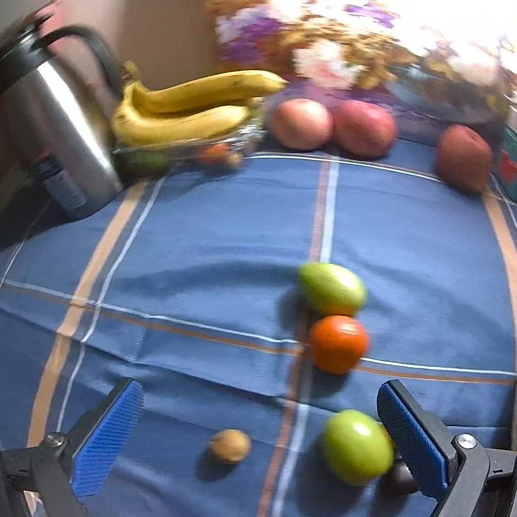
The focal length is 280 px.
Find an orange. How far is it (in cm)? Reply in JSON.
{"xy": [338, 339], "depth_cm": 16.9}
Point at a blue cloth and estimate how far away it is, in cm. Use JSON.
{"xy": [190, 303], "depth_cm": 22.9}
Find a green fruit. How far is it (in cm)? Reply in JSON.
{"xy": [356, 445], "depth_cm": 13.7}
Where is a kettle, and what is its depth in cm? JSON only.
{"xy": [57, 123], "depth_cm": 20.7}
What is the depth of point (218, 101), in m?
0.266
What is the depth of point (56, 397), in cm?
20.3
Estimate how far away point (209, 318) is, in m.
0.221
